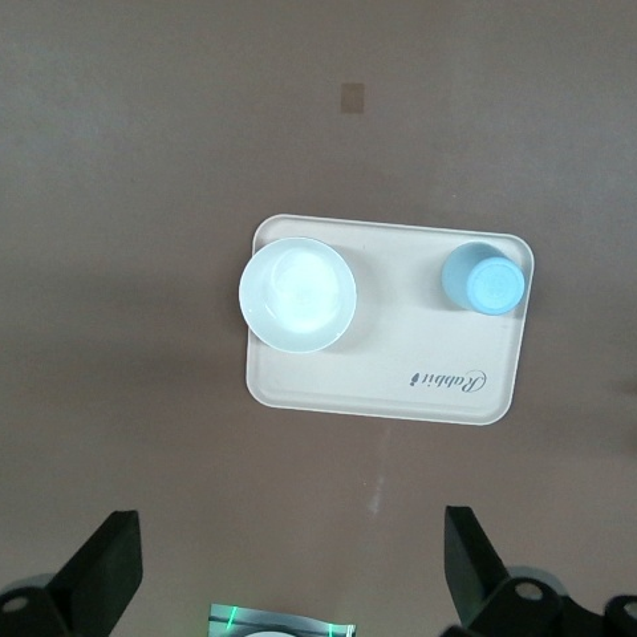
### Distance of the blue cup at (481,279) from the gripper fingertips?
35.2cm

### For the hand to aim right at the white bowl at (299,285), up or down according to its camera?
up

### The distance from the gripper fingertips to the tray at (417,357) is what?
44.3cm

